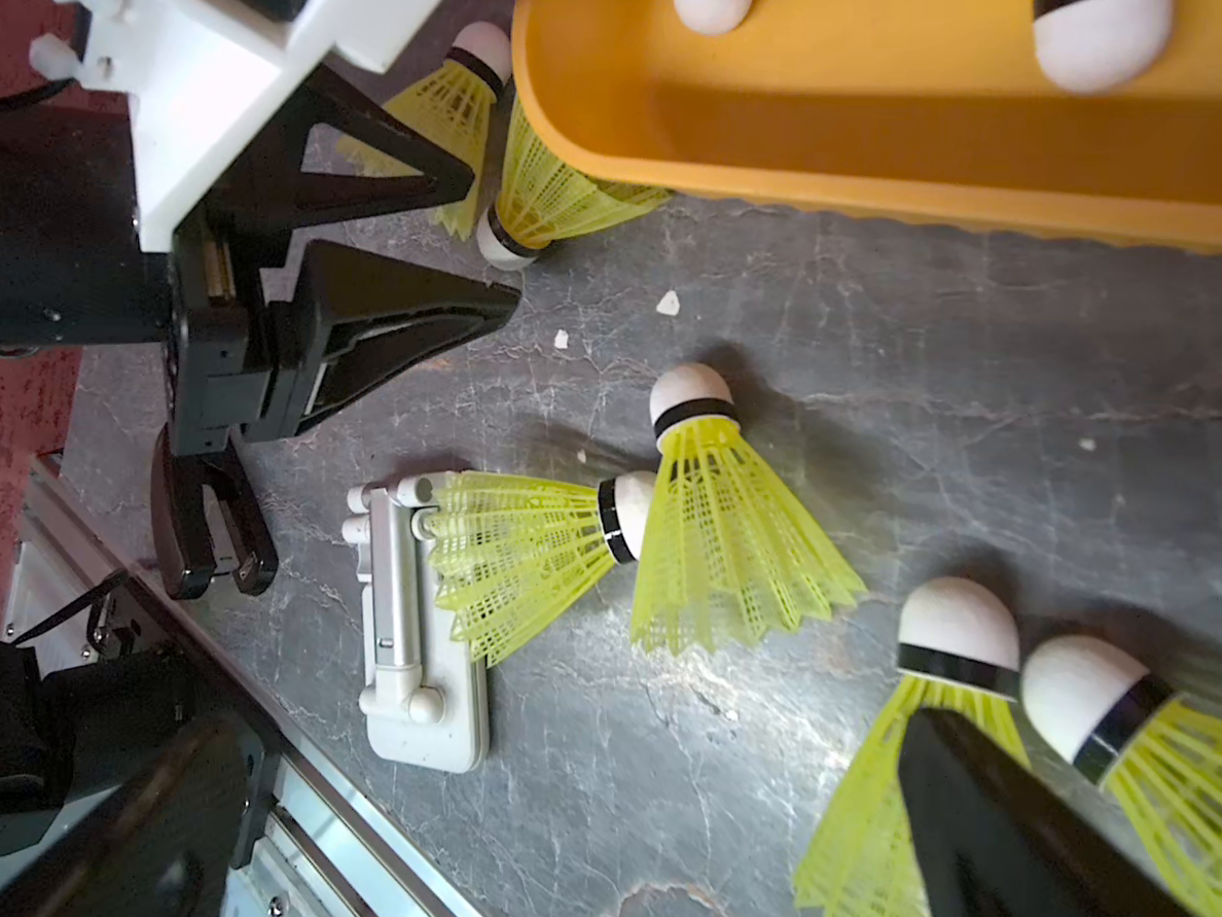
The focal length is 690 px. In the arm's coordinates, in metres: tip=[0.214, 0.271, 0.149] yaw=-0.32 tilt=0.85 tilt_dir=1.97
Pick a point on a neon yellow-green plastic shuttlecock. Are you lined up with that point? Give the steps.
Neon yellow-green plastic shuttlecock: pixel (743, 570)
Going straight down, the gripper lands at: (856, 605)
Gap right in the image ≈ -0.015 m
Gap up in the image ≈ 0.012 m
Image right, in the arm's axes = (cos(yaw), sin(yaw)) = (cos(-0.32), sin(-0.32)) = (0.949, -0.315)
Image up, in the arm's axes = (-sin(yaw), cos(yaw)) = (0.315, 0.949)
Move = gap right × image right + gap up × image up = -0.015 × (0.949, -0.315) + 0.012 × (0.315, 0.949) = (-0.010, 0.016) m
Target = tip + move = (0.214, 0.271) + (-0.010, 0.016) = (0.204, 0.287) m
Distance to move = √((-0.010)² + 0.016²) = 0.019 m
Lined up (within 0.02 m)? 0.019 < 0.02, so yes
